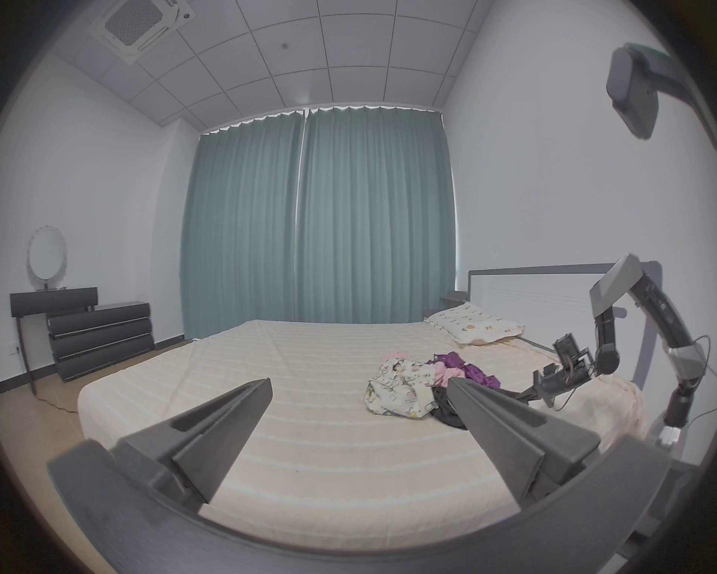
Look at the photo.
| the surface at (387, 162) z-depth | 1.88 m. |
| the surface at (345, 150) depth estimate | 1.88 m. |
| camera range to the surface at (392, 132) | 1.86 m. |
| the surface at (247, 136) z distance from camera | 1.87 m. |
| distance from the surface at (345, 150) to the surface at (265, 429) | 2.39 m. |
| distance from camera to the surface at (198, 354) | 0.78 m. |
